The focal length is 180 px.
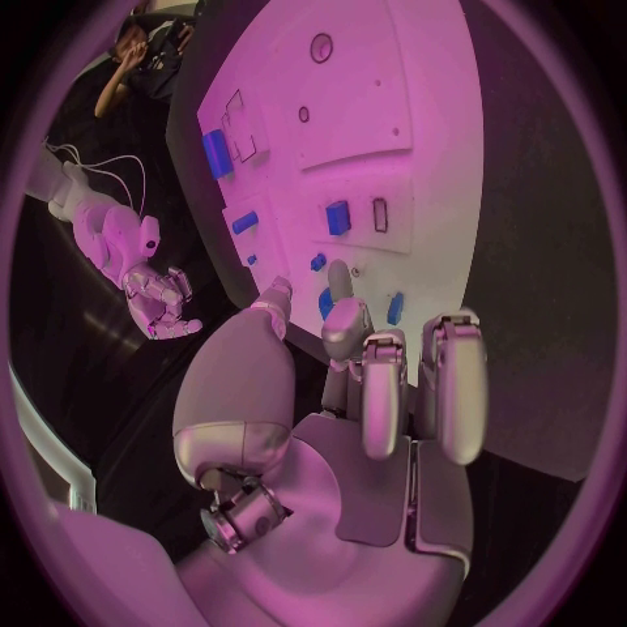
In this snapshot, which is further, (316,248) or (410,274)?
(316,248)

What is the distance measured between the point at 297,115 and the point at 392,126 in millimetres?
90

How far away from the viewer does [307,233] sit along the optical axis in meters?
0.205

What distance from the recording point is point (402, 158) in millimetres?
103

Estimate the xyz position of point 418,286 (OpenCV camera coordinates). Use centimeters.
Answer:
(9.7, -2.1, 15.1)

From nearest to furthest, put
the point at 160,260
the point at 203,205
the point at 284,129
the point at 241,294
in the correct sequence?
the point at 284,129 → the point at 203,205 → the point at 241,294 → the point at 160,260

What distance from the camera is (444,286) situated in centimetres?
13.3

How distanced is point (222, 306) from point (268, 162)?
1.195 metres

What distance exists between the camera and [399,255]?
0.489 feet

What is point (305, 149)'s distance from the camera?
142mm

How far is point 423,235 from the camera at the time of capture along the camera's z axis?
12.4cm

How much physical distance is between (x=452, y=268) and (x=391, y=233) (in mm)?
59

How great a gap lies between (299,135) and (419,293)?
6.62 inches

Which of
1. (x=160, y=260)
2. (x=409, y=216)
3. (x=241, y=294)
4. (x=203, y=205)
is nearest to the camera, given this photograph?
(x=409, y=216)

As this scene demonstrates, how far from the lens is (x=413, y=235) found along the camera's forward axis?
13.1 centimetres

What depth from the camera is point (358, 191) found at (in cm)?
13.5

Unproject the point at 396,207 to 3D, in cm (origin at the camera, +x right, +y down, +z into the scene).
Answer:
(6.4, -6.8, 12.3)

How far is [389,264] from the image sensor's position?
161 mm

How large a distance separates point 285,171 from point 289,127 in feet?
0.149

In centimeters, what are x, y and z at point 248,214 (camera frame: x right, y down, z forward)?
(-9.7, -11.4, 22.9)

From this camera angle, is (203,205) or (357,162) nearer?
(357,162)

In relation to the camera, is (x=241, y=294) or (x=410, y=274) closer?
(x=410, y=274)
